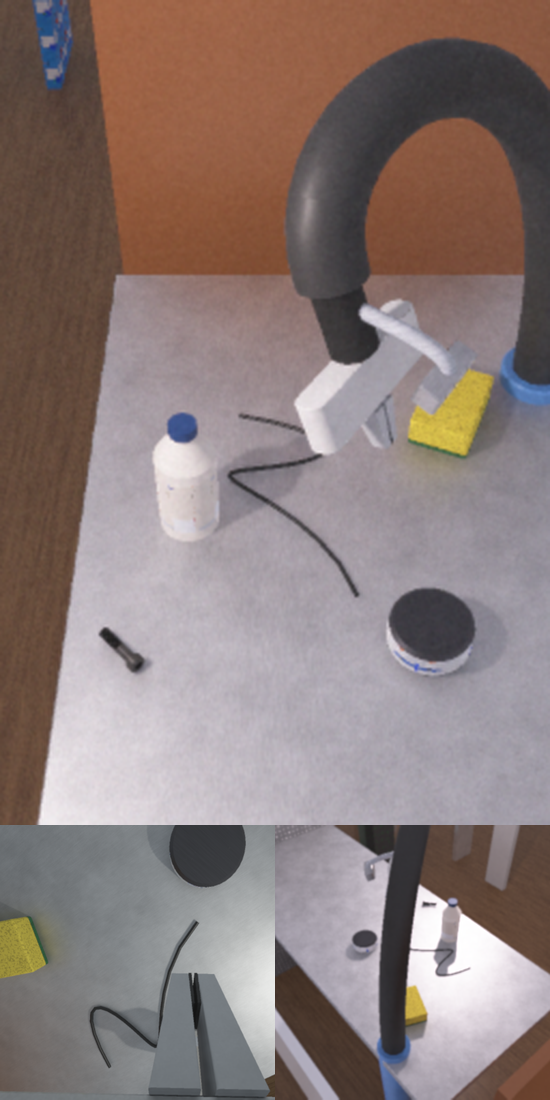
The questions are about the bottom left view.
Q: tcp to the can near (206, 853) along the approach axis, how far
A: Roughly 7.8 in.
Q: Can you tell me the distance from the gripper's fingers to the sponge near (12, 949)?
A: Roughly 11.0 in.
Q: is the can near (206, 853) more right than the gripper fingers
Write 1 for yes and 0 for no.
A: 1
